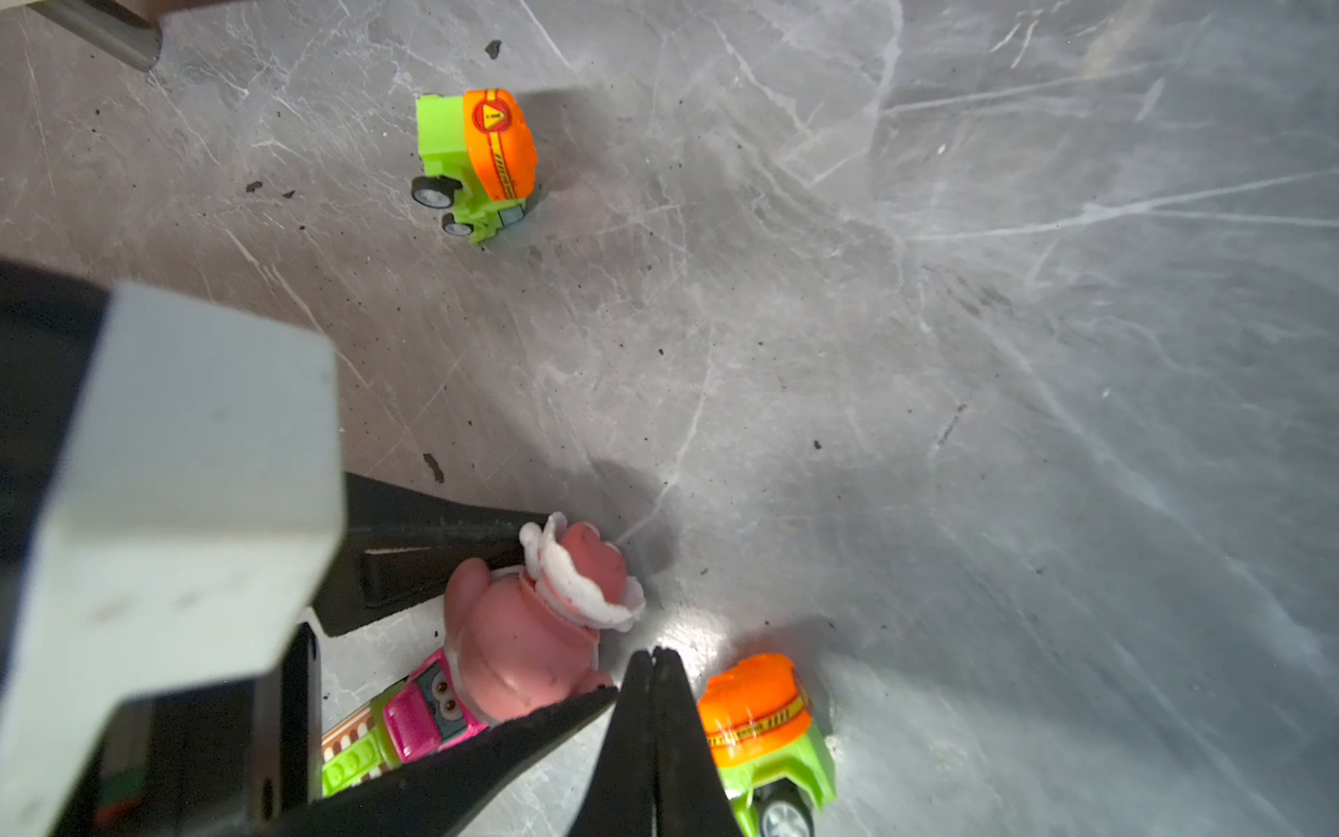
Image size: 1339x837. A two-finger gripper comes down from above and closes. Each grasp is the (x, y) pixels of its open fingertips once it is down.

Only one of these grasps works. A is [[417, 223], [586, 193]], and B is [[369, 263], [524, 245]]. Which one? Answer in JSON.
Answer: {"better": "A", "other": "slips"}

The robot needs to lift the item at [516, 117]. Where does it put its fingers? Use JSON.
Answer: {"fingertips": [[430, 232], [567, 135]]}

